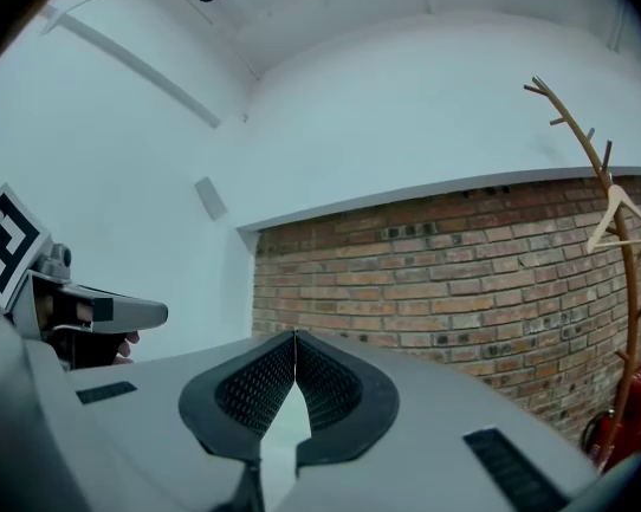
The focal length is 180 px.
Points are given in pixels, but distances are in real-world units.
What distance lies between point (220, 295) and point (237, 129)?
1078mm

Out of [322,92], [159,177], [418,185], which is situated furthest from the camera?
[322,92]

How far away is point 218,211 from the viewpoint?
2.756 feet

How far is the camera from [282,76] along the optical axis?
104.5cm

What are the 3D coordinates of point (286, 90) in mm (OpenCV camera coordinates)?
(-214, -1183, 958)

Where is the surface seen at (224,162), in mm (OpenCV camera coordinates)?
(-583, -569, 908)

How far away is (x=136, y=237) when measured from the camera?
0.52 metres

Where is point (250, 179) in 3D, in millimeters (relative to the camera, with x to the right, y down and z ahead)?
(-388, -427, 889)

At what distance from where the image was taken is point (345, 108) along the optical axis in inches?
28.13

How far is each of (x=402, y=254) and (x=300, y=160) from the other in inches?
23.96

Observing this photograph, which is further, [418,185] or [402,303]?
[402,303]

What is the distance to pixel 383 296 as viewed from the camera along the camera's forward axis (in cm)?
66.8

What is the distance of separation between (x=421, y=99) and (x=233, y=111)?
46.48 inches

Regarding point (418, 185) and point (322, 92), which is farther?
point (322, 92)

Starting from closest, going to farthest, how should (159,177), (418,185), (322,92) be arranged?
(418,185)
(159,177)
(322,92)

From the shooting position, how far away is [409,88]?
1.941 ft

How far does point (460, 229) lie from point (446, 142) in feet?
1.07

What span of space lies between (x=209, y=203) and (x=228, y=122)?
0.62m

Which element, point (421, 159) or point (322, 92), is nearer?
point (421, 159)

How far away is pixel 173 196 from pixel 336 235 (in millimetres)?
810

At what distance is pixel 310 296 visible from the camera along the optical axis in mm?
788

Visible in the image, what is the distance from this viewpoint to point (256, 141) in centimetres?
95.2

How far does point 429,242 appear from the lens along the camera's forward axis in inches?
24.91
